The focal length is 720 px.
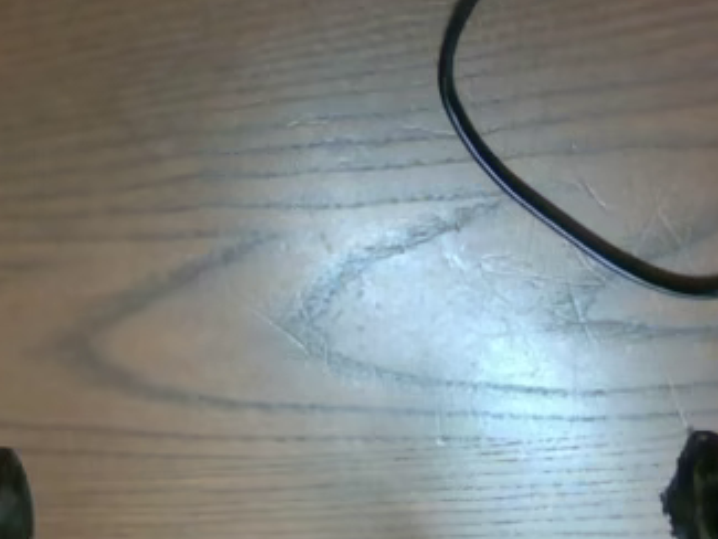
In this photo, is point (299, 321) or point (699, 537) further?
point (299, 321)

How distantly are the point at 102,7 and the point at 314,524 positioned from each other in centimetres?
22.0

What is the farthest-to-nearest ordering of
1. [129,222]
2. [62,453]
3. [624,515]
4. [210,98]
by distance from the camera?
[62,453] → [624,515] → [129,222] → [210,98]

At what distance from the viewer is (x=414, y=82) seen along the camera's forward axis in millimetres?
226

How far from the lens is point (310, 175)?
9.58 inches

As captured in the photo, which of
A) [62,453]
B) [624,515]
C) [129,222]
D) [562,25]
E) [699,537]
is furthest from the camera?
[62,453]

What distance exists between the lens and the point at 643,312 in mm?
246

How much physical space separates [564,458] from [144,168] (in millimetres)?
189

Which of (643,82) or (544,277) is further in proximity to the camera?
(544,277)

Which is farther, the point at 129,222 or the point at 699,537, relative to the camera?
the point at 129,222

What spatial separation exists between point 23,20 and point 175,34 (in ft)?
0.177

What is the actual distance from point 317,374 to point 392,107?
10.6 centimetres

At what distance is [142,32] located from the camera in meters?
0.231

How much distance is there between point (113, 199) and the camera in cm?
25.8

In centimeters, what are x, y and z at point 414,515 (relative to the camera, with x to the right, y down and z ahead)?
(2.3, 10.2, 29.8)

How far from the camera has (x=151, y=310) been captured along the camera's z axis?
275 mm

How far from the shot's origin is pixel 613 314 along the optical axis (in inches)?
9.76

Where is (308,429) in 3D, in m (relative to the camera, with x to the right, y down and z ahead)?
(-0.020, 0.064, 0.288)

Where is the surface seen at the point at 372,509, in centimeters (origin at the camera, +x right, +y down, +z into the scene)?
(0.5, 10.0, 30.0)

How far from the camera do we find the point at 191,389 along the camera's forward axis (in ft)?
0.945

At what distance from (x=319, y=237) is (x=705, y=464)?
0.170 metres

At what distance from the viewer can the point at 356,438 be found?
0.286 meters

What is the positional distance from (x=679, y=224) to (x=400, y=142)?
9.3 centimetres
